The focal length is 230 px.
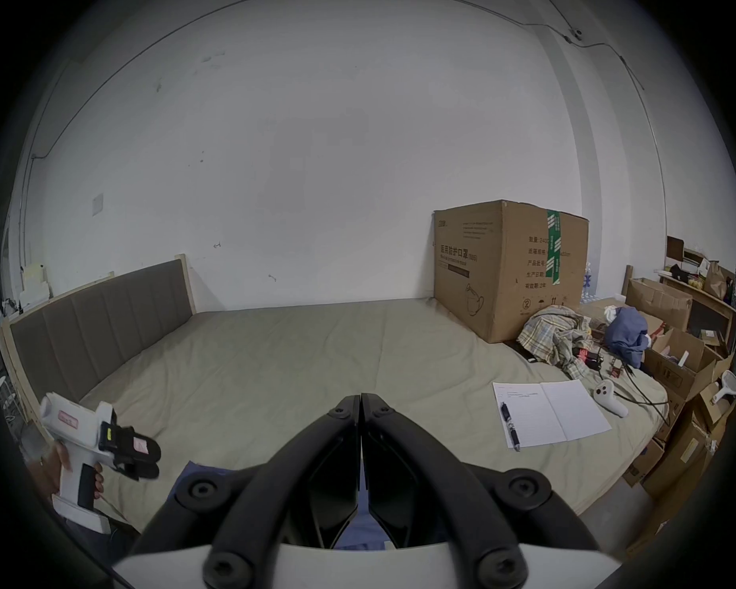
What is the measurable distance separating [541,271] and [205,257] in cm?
168.7

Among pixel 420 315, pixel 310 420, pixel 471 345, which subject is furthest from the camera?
pixel 420 315

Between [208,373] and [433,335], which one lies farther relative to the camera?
[433,335]

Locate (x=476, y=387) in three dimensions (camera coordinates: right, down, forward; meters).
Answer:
(0.281, 0.239, 0.510)

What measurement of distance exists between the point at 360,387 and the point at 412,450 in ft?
1.718

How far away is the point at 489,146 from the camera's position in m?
1.070

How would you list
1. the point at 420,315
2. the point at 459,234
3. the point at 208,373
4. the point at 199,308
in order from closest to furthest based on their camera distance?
the point at 208,373, the point at 459,234, the point at 420,315, the point at 199,308

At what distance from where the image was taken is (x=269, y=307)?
121.3cm

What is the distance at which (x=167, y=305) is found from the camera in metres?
0.904

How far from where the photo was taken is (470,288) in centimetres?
87.1

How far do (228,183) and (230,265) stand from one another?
483mm

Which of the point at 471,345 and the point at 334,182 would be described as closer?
the point at 471,345

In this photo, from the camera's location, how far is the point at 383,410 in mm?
87

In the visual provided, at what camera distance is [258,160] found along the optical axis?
1.021 meters

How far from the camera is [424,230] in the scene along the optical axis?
1.215 m

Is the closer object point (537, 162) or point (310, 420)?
point (310, 420)

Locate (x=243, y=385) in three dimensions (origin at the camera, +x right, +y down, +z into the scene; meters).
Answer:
(-0.352, 0.255, 0.542)

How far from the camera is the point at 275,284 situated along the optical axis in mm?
1220

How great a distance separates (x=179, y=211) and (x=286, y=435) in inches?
57.25

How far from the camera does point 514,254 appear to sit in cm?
64.8

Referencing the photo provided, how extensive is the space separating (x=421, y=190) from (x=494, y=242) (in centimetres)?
63.1

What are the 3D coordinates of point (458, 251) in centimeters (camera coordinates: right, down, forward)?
(40.6, -19.3, 95.2)

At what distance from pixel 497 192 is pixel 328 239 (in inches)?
41.83
